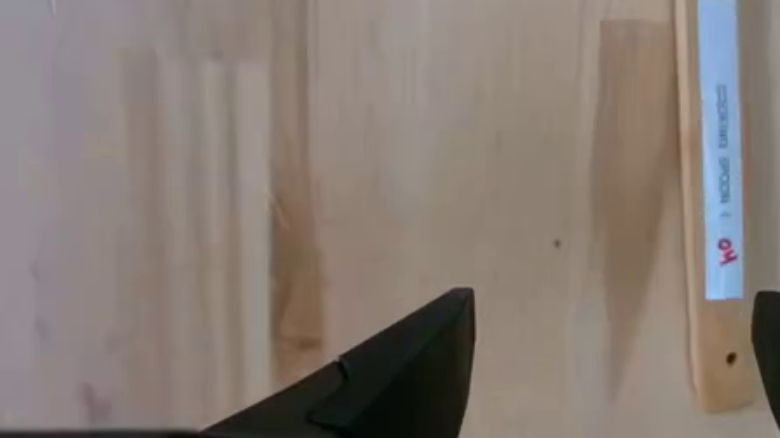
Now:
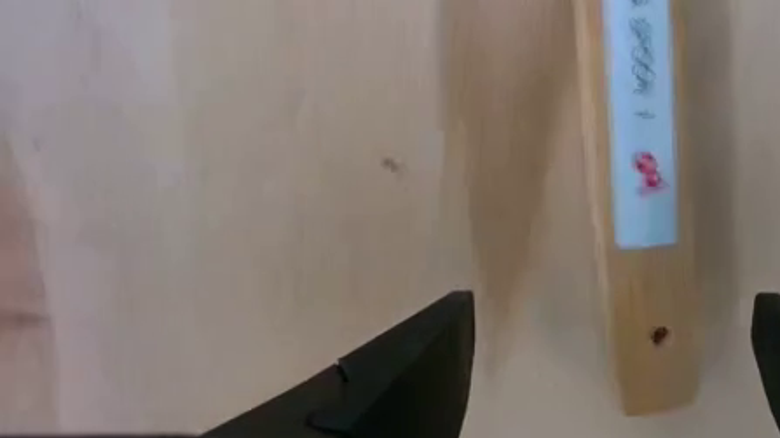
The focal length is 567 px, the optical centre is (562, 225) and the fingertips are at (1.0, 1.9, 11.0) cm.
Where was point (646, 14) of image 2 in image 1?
[728, 154]
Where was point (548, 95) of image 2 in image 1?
[661, 201]
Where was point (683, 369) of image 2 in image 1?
[747, 381]
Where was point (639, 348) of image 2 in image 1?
[717, 367]
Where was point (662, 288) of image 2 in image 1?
[733, 327]
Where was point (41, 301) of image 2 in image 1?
[319, 331]
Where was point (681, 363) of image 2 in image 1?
[745, 377]
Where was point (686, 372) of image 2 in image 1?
[749, 383]
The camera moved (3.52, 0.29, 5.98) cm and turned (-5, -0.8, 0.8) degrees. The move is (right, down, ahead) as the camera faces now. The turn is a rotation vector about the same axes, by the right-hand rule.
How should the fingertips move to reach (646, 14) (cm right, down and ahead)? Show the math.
Same point in image 1: (728, 154)
Lens distortion: small
With the camera's turn undone = (728, 154) rotated by (5, 0.8, -0.8) degrees = (738, 100)
Disparity in x = 738 − 646 = 92 px
Pixels from centre = 738 − 562 = 176 px
Depth = (focal length × move right − pixels from centre × move ahead) / disparity = (567 × 3.52 − 176 × 5.98) / 92 = (1995.84 − 1052.48) / 92 = 943.36 / 92 = 10.3 cm
Right of the camera = (x − centre x) × depth / focal length = (646 − 562) × 10.3 / 567 = 1.5 cm
Down from the camera = (y − centre y) × depth / focal length = (14 − 225) × 10.3 / 567 = -3.8 cm
From the fingertips = (right, down, depth) − fingertips = (1.5, -3.8, 10.3) − (1.0, 1.9, 11.0) = (0.5, -5.7, -0.7) cm
Would the fingertips close on that exact spot? no
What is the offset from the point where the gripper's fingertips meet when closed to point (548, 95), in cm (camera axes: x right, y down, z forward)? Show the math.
Same point in image 1: (661, 201)
Lens distortion: small
With the camera's turn undone = (661, 201) rotated by (5, 0.8, -0.8) degrees = (669, 150)
Disparity in x = 669 − 548 = 121 px
Pixels from centre = 669 − 562 = 107 px
Depth = (focal length × move right − pixels from centre × move ahead) / disparity = (567 × 3.52 − 107 × 5.98) / 121 = (1995.84 − 639.86) / 121 = 1355.98 / 121 = 11.2 cm
Right of the camera = (x − centre x) × depth / focal length = (548 − 562) × 11.2 / 567 = -0.3 cm
Down from the camera = (y − centre y) × depth / focal length = (95 − 225) × 11.2 / 567 = -2.6 cm
From the fingertips = (right, down, depth) − fingertips = (-0.3, -2.6, 11.2) − (1.0, 1.9, 11.0) = (-1.3, -4.5, 0.2) cm
Would the fingertips close on that exact spot? no
